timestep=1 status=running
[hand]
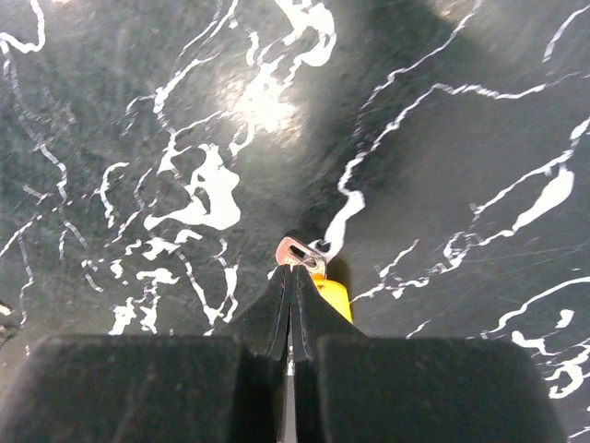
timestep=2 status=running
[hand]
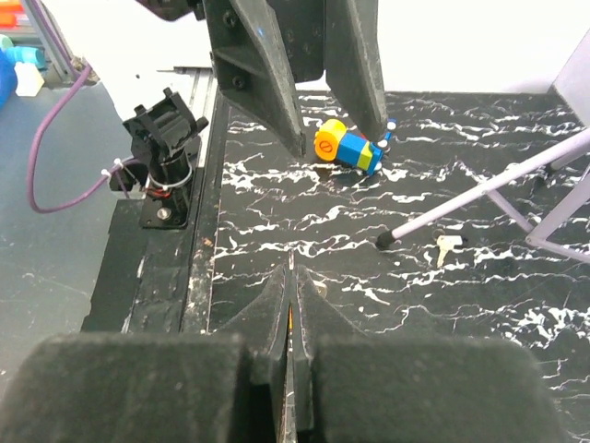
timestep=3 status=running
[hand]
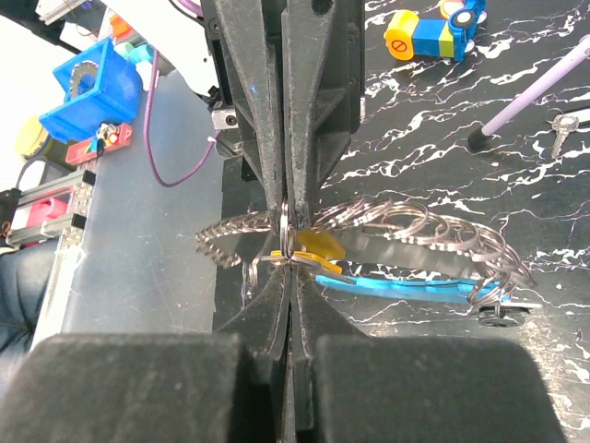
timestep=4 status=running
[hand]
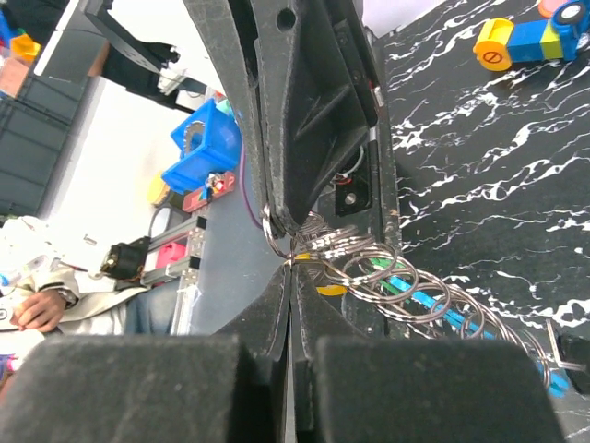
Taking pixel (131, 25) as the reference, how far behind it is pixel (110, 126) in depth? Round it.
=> roughly 79 inches
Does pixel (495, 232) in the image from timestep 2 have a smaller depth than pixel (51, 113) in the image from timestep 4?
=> yes
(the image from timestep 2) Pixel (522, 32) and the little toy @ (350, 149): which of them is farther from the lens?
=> pixel (522, 32)
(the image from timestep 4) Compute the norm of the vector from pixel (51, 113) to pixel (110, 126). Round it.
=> roughly 13 inches
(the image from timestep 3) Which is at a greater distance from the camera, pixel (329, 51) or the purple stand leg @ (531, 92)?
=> the purple stand leg @ (531, 92)
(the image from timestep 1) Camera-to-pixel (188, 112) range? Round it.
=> roughly 5 inches
